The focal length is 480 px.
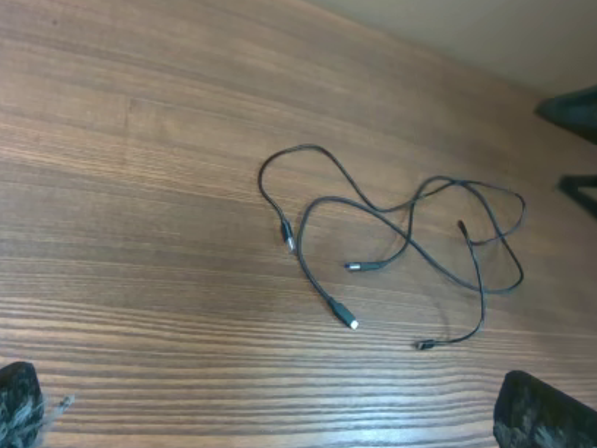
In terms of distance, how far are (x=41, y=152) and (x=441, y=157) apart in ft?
1.726

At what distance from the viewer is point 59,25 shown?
46.9 cm

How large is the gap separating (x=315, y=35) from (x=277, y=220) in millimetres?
333

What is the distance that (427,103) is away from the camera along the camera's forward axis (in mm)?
752

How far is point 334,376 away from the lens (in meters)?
0.443

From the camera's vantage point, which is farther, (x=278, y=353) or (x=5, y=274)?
(x=278, y=353)

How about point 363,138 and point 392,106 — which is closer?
point 363,138

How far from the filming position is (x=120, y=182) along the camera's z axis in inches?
16.69

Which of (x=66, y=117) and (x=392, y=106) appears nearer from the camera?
(x=66, y=117)

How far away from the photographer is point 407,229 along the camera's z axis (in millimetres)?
590

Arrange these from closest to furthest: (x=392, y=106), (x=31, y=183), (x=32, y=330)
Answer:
(x=32, y=330)
(x=31, y=183)
(x=392, y=106)

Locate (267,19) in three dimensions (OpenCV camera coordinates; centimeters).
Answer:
(-4.4, -28.0, 64.6)

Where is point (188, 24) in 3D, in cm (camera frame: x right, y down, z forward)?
(-13.4, -24.2, 56.5)

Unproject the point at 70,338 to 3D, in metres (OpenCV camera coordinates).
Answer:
(-0.170, 0.085, 0.344)

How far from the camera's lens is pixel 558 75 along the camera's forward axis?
37.73 inches

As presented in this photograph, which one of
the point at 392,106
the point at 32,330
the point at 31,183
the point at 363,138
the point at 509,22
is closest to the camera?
the point at 32,330

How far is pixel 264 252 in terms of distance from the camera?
18.40 inches

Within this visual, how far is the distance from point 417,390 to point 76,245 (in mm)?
352

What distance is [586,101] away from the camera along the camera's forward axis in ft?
1.189

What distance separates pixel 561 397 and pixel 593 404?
2.153 ft

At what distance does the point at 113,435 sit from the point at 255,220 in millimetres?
233

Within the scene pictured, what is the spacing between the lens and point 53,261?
36.2cm

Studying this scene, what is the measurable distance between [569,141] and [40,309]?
3.186 ft
